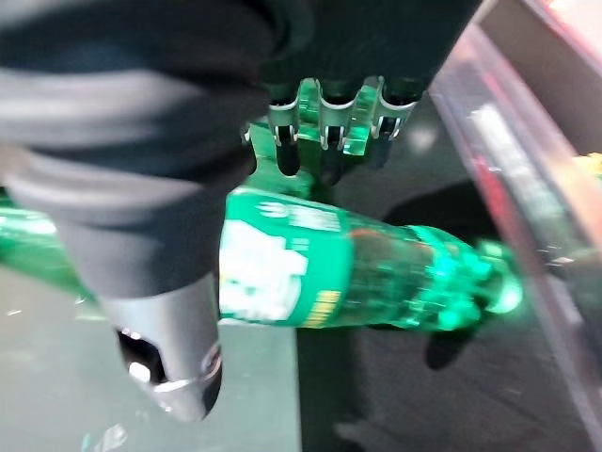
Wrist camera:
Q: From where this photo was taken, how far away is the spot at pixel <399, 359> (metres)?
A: 0.210 metres.
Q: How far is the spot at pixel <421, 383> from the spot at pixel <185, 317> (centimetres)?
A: 18.4 centimetres.
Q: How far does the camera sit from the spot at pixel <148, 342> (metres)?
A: 0.071 metres.
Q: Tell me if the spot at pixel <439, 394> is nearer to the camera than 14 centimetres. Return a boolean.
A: False
